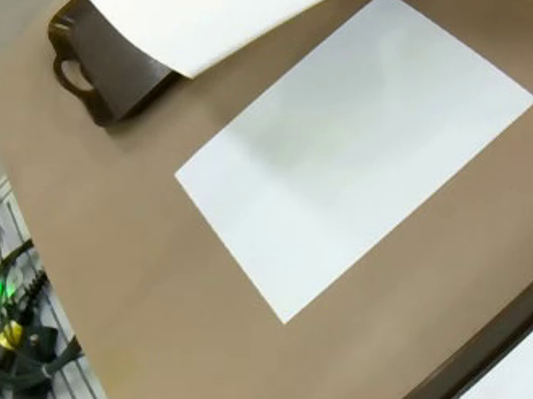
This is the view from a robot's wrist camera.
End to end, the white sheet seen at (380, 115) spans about 29.6 centimetres.
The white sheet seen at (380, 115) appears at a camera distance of 52.5 centimetres.
